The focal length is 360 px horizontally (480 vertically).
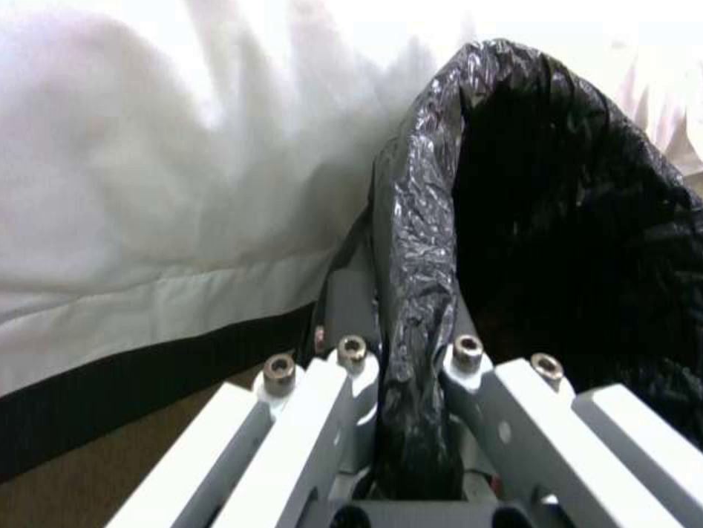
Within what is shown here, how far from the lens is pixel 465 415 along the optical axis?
8.8cm

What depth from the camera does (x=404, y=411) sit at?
88mm

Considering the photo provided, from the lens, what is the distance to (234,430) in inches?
2.81

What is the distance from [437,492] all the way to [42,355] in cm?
15.5

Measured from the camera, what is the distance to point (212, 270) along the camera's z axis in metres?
0.169

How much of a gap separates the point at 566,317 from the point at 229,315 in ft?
0.630

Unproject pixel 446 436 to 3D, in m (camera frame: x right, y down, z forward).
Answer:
(0.023, 0.031, 0.087)

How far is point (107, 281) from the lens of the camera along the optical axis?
0.145 m

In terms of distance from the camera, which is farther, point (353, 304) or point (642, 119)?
point (642, 119)

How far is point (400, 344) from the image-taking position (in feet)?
0.308

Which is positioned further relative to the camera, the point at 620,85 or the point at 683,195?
the point at 620,85

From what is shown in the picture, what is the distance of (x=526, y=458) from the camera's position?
0.235ft

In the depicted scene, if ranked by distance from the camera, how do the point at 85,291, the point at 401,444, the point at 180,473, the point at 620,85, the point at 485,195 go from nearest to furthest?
the point at 180,473
the point at 401,444
the point at 85,291
the point at 485,195
the point at 620,85

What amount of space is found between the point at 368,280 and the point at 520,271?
0.443 ft

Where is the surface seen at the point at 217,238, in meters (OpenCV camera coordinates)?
(-0.061, -0.009, 0.165)

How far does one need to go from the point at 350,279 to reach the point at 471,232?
11.6 centimetres

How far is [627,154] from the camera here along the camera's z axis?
0.579ft

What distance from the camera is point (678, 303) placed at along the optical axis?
0.175 metres

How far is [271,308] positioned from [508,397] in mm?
157

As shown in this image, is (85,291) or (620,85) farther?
(620,85)

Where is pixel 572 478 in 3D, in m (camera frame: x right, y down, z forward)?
(0.038, 0.028, 0.061)

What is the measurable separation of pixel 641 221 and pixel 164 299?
0.237 metres

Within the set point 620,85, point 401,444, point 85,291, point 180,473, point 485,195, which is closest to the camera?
point 180,473
